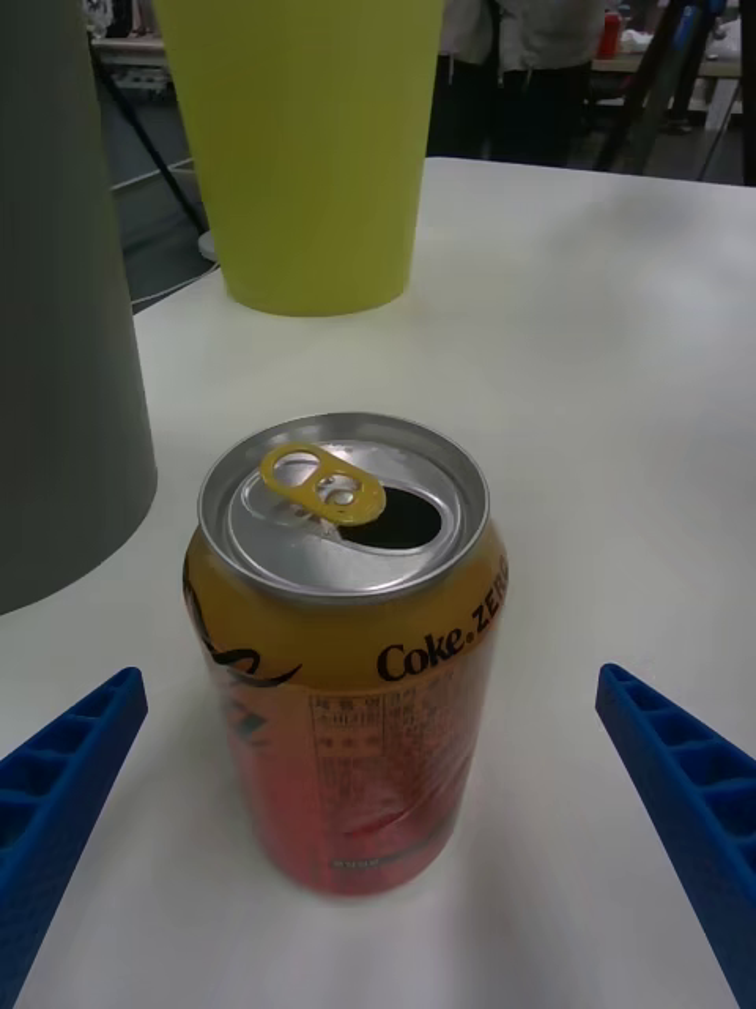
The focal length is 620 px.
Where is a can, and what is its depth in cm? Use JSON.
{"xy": [347, 615], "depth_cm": 10.2}
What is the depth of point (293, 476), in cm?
12.1
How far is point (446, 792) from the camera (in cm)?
15.0
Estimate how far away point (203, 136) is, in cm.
40.5
